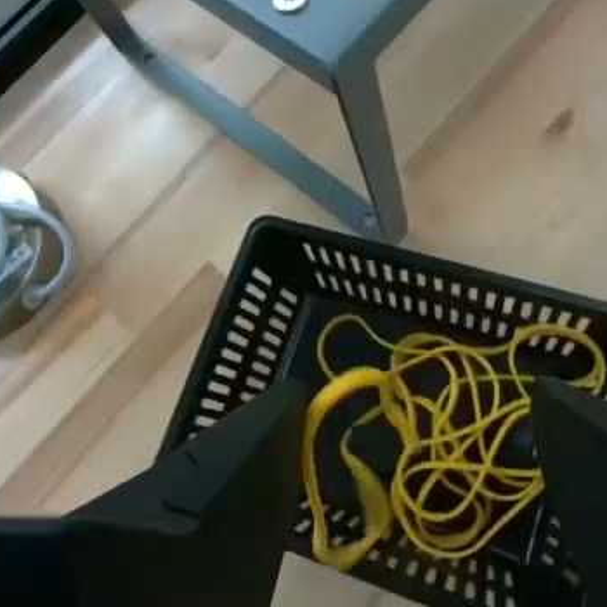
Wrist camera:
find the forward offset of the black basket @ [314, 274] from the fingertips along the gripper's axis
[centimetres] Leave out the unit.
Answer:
13.6
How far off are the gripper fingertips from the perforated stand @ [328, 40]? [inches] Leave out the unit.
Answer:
3.7
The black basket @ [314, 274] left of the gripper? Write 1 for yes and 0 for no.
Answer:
1
